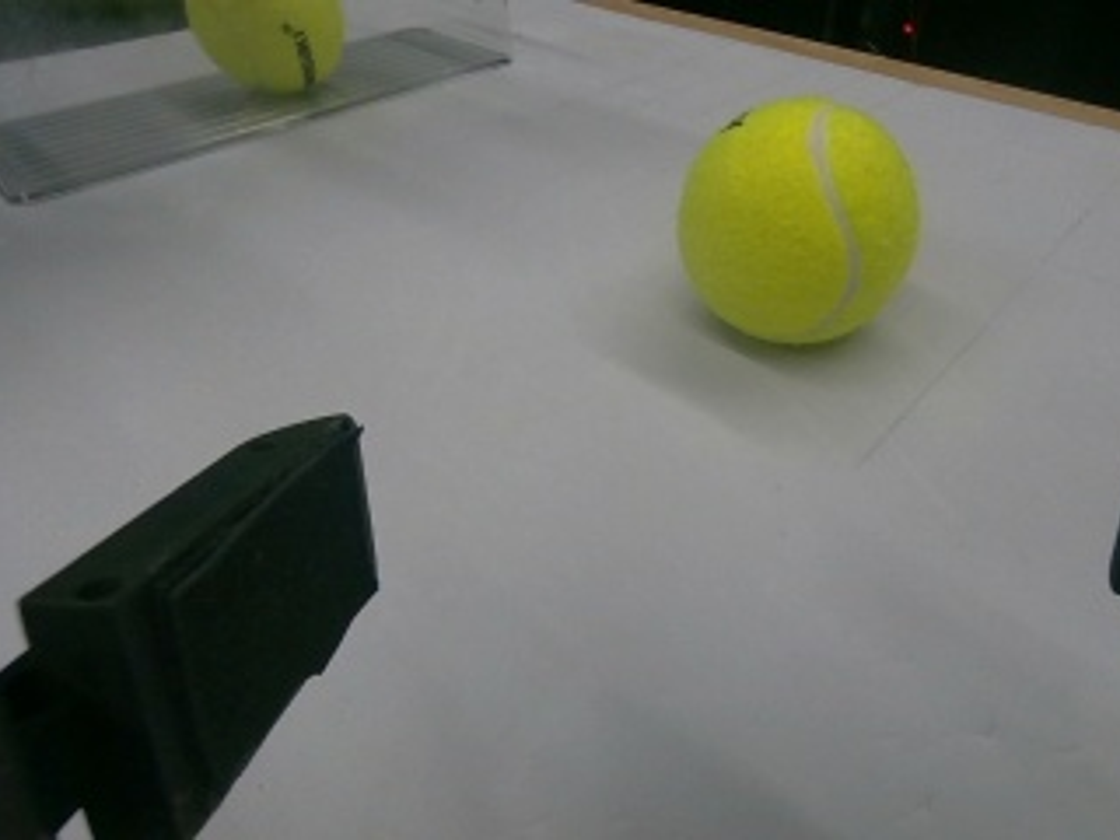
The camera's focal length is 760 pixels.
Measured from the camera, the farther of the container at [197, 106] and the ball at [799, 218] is the container.
